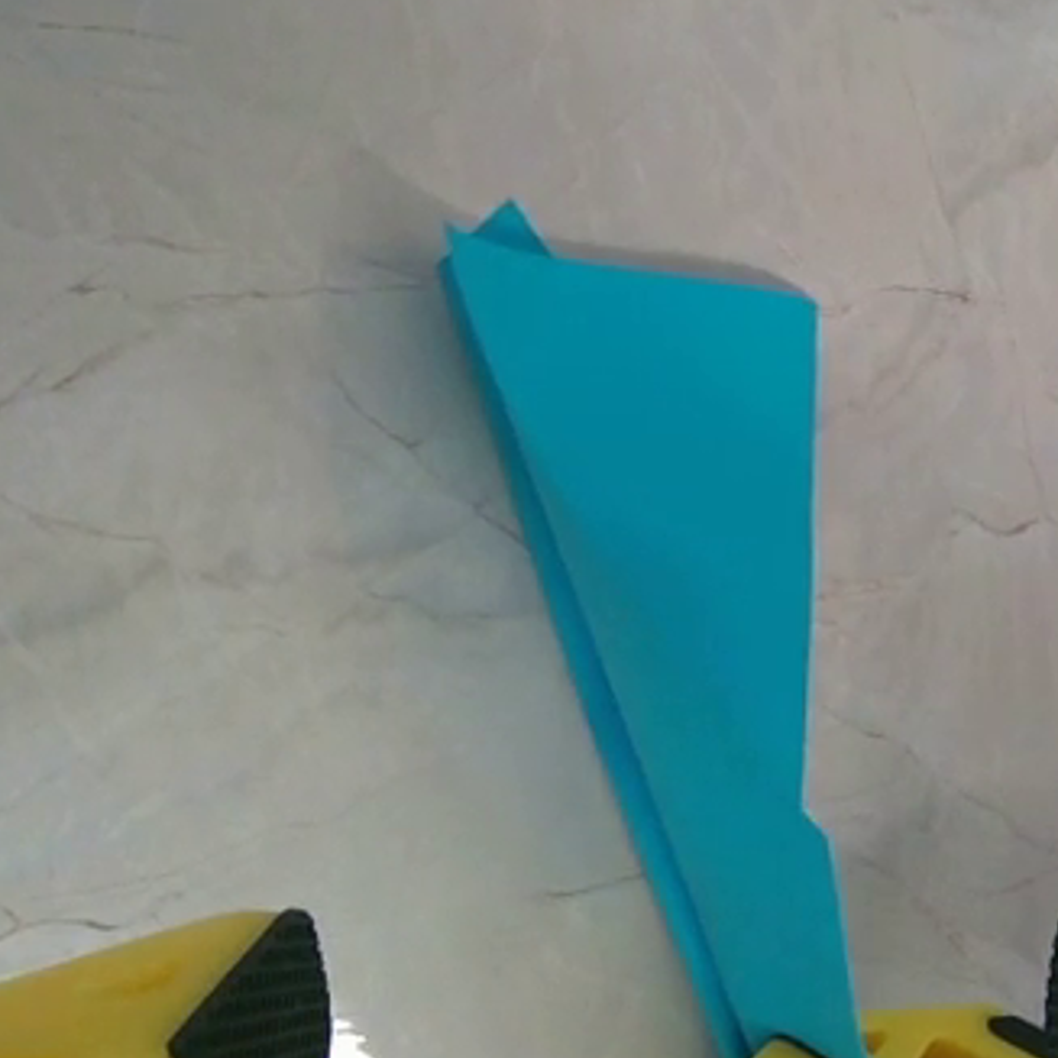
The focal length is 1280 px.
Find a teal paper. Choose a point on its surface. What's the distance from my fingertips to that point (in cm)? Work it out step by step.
Where the fingertips would meet: at (685, 977), depth ≈ 9.3 cm
Teal paper: at (645, 393), depth ≈ 20.9 cm
Forward = object depth − fingertip depth = 20.9 − 9.3 = 11.6 cm
Right of the fingertips ≈ -0.6 cm
Down from the fingertips ≈ -5.2 cm
Total distance = √(forward² + right² + down²) = √(11.6² + (-0.6)² + (-5.2)²) = 12.7 cm
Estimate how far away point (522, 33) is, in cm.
19.5
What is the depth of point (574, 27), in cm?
20.0
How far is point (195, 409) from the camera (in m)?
0.167
